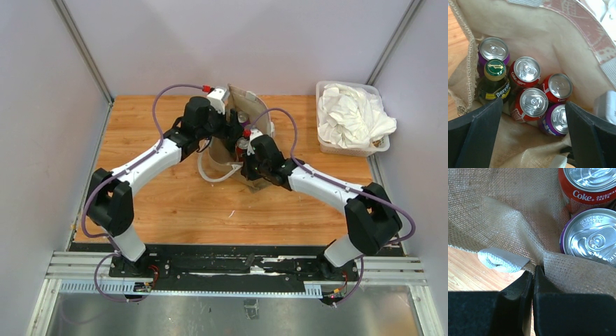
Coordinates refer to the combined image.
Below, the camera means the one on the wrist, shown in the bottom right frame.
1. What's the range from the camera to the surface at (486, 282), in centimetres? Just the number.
28.0
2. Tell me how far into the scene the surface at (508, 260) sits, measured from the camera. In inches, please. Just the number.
4.3
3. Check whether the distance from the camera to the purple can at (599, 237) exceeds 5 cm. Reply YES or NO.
YES
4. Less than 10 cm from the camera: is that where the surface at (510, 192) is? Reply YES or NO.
NO
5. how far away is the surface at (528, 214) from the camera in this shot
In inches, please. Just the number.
8.2
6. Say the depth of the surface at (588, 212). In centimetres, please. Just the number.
11.1
